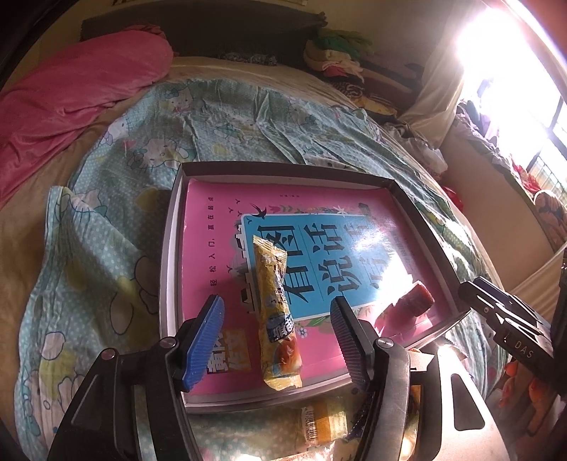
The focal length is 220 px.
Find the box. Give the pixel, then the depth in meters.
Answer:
[169,255], 0.157 meters

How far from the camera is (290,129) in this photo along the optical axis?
1.348 ft

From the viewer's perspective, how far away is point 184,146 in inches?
10.79

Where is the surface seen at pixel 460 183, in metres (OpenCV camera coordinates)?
(1.377, -0.451, 1.193)

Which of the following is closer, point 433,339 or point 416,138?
point 433,339

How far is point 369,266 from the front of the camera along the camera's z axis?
219 mm

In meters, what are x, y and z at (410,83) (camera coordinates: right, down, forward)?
(1.077, -1.305, 1.191)

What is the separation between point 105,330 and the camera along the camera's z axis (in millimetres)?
123

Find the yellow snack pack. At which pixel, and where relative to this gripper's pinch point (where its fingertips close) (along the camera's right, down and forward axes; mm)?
(278, 318), offset (0, 14, 7)

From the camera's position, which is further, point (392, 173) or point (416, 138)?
point (416, 138)

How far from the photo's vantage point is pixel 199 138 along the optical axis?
11.51 inches

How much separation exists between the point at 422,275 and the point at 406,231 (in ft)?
0.23

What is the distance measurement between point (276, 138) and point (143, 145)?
22.8 cm

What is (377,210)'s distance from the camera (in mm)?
284

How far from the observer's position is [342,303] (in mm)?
101

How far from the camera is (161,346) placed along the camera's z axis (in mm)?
68

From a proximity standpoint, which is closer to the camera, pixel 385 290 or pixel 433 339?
pixel 433 339

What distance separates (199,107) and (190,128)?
11.9 cm

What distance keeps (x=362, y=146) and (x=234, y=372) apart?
534 mm
